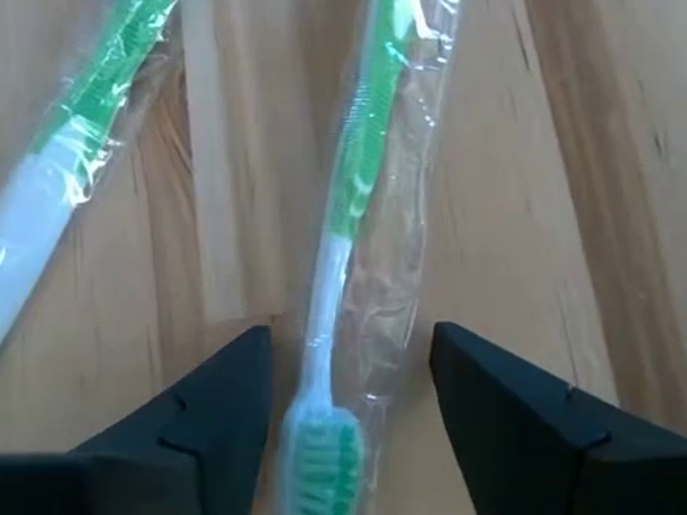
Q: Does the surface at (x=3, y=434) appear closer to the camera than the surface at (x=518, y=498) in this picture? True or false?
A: False
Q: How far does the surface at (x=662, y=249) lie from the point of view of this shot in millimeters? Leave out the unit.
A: 116
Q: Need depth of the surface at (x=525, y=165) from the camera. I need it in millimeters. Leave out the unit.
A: 118
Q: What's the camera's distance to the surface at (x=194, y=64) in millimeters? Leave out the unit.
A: 118
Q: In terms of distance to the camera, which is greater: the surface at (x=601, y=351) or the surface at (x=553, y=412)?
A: surface at (x=601, y=351)
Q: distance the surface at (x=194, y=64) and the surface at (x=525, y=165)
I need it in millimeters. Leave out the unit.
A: 81
